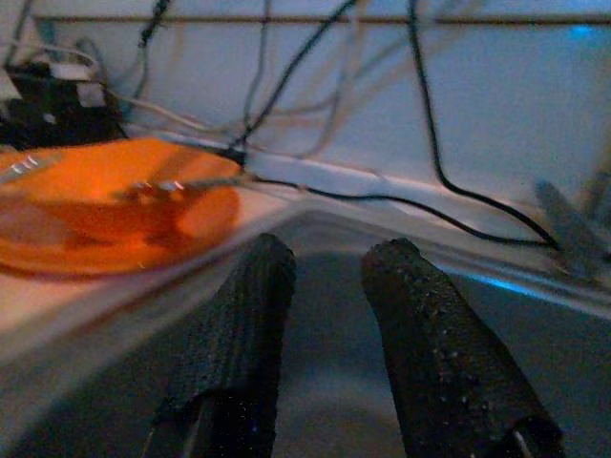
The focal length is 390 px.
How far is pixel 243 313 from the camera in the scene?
69 millimetres

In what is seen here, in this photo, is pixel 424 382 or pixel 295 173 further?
pixel 295 173

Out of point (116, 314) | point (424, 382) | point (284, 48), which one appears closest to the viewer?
point (424, 382)

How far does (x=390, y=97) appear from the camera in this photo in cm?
39.2

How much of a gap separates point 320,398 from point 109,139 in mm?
541

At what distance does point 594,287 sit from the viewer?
304 mm

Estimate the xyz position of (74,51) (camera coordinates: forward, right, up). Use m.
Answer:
(0.661, -0.398, 0.302)

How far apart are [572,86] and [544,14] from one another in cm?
6.2

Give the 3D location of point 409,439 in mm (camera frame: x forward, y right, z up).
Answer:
(66, 19, -38)

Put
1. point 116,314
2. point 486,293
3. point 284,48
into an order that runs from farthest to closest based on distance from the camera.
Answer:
point 284,48 > point 486,293 > point 116,314

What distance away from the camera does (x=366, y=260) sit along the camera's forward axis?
0.340ft

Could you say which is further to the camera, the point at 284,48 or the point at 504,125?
the point at 284,48

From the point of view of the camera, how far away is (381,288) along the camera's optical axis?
90mm

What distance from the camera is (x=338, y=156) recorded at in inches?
17.94

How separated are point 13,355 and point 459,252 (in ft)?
1.12

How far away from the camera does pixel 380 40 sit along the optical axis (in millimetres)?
374

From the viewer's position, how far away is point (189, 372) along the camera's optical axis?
0.06 m

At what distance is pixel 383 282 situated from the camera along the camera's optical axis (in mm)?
89

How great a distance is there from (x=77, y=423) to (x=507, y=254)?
1.158ft

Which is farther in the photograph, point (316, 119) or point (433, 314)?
point (316, 119)

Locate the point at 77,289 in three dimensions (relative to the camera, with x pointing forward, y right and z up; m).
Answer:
(0.270, -0.161, -0.048)

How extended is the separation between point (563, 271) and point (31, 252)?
436 millimetres

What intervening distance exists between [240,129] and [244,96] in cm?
4.3
